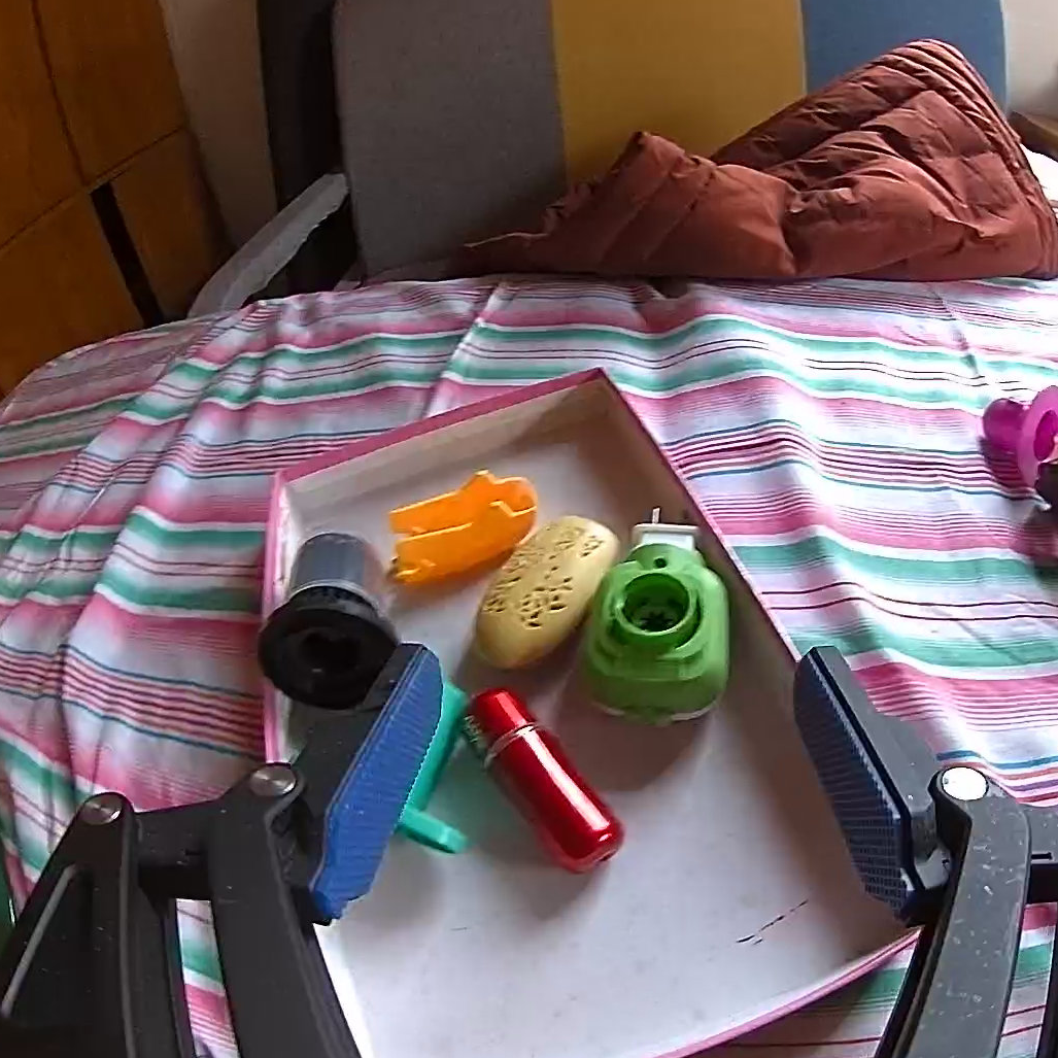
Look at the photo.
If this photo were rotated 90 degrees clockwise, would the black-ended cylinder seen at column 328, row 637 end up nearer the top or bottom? Top
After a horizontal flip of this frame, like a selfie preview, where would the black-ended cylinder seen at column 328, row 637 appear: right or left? Right
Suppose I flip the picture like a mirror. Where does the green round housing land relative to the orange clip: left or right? Left
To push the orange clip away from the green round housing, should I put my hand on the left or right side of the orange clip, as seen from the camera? Right
